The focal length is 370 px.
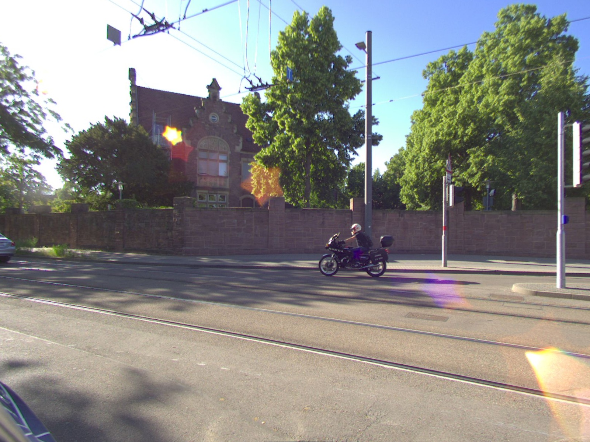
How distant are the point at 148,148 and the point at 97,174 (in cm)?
453

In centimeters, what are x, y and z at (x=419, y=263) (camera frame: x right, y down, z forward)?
(493, 163, 1440)

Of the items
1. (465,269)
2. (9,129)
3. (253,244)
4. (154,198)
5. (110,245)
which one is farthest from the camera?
(154,198)

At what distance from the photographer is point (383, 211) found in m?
17.9

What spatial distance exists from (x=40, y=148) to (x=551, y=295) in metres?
26.8

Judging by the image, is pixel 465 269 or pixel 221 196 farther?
pixel 221 196

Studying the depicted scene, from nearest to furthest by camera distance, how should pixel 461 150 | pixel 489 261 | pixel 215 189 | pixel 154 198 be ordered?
pixel 489 261 < pixel 154 198 < pixel 461 150 < pixel 215 189

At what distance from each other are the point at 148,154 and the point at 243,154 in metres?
19.4

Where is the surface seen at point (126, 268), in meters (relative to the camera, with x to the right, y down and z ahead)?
(-6.67, 1.82, 14.78)

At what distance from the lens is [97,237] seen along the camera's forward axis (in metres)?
21.8

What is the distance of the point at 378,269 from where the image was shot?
10952 millimetres

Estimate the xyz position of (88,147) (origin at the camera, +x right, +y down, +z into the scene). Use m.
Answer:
(-15.76, -5.43, 28.49)

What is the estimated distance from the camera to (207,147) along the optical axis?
1644 inches

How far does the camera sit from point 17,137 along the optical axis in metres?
23.9

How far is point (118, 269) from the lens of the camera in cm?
1421

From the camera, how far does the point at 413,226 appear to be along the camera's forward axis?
58.7 feet

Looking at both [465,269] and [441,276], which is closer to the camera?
[441,276]

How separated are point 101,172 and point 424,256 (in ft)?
73.3

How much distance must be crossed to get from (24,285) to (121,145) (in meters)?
20.3

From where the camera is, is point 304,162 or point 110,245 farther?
point 304,162

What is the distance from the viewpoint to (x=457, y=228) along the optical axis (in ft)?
58.6

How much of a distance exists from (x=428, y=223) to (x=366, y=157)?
4389 mm

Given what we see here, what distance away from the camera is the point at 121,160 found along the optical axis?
2763 cm
